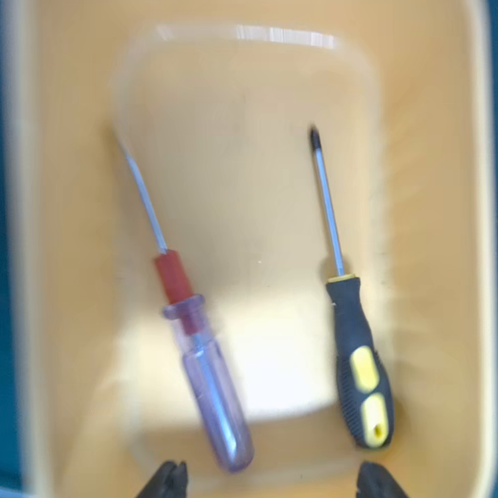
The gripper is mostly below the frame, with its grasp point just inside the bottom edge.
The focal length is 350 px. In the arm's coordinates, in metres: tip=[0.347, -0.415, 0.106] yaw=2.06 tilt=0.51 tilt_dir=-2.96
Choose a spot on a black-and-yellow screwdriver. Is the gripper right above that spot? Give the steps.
Black-and-yellow screwdriver: at (365, 404)
Where the gripper would land: (247, 398)
Error right in the picture ~ 0.060 m
Error up in the picture ~ -0.002 m
Picture right, in the arm's axes = (cos(yaw), sin(yaw)) = (cos(2.06), sin(2.06)) = (-0.470, 0.883)
Picture up, in the arm's axes = (-sin(yaw), cos(yaw)) = (-0.883, -0.470)
Move = error right * picture right + error up * picture up = 0.060 * (-0.470, 0.883) + (-0.002) * (-0.883, -0.470) = (-0.026, 0.054) m
Goal = tip + move = (0.347, -0.415) + (-0.026, 0.054) = (0.321, -0.361) m
Length of the move = sqrt((-0.026)**2 + 0.054**2) = 0.060 m
Lined up (within 0.02 m)? 0.060 >= 0.02, so no
